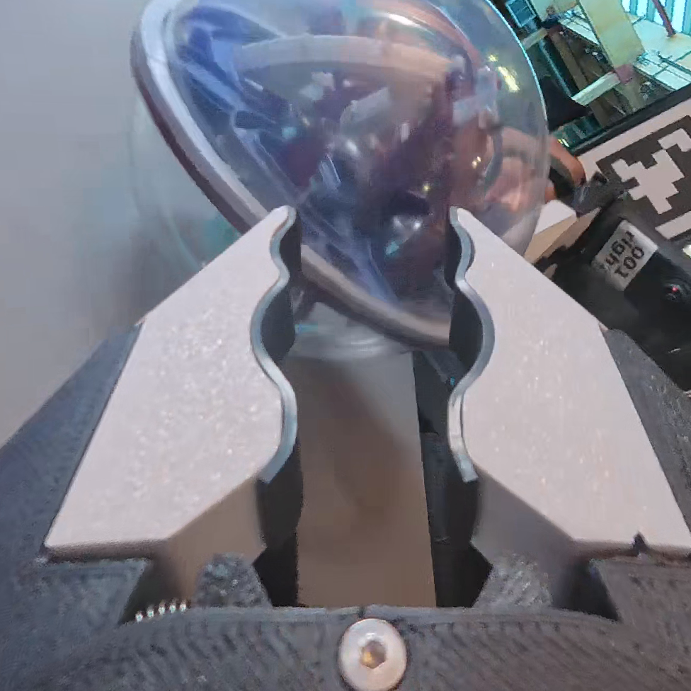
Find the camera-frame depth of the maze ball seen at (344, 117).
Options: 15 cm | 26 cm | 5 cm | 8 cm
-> 15 cm
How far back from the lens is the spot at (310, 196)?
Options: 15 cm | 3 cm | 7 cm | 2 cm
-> 15 cm
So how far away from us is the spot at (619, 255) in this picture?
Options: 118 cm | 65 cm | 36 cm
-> 36 cm
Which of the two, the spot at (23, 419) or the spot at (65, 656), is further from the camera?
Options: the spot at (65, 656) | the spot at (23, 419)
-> the spot at (23, 419)
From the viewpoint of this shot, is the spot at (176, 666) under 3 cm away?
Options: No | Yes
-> No
